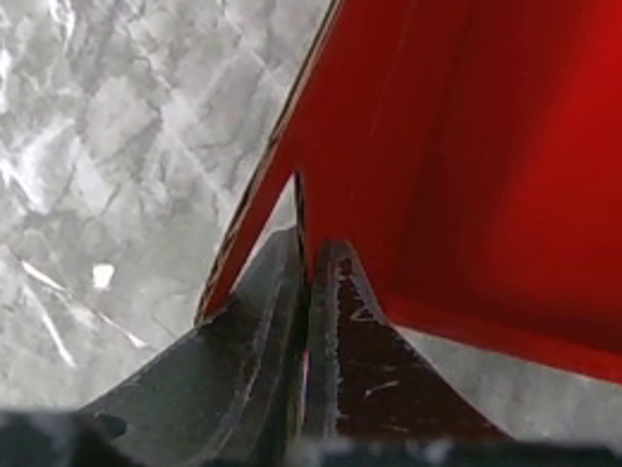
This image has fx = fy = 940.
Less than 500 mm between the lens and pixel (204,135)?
yes
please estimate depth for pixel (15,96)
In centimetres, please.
25.3
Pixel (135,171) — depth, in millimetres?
245
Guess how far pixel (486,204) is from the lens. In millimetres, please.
221
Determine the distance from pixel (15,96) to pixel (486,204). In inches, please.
5.1
